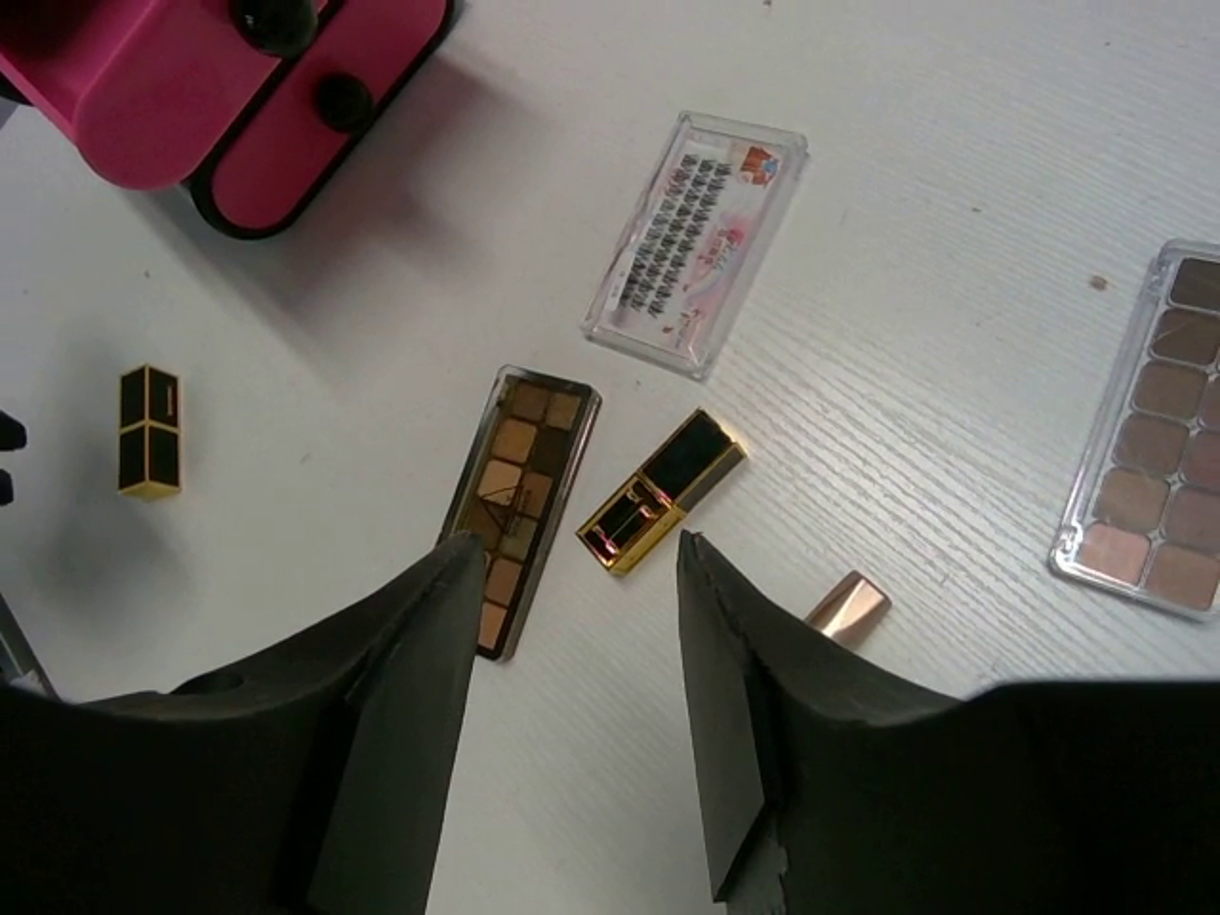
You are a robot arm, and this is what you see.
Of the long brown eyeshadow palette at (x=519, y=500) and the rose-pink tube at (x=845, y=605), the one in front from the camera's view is the rose-pink tube.
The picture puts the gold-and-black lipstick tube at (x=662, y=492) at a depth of 30.4 cm.
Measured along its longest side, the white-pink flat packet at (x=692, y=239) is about 12.3 cm.
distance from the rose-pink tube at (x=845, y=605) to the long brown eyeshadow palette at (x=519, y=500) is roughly 15.0 cm
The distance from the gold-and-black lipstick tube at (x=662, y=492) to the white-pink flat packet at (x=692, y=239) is 12.6 cm.
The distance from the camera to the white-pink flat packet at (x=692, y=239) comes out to 34.8 cm.
